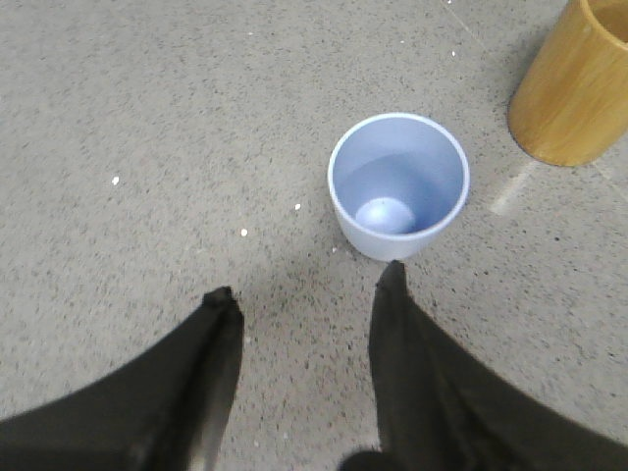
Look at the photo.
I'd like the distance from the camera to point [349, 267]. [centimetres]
about 36.1 cm

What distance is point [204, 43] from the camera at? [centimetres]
about 44.0 cm

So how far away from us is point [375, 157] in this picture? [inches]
about 12.5 in

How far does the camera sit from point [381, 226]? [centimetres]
about 36.7 cm

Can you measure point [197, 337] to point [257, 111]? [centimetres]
about 33.9 cm

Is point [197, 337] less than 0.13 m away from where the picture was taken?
yes

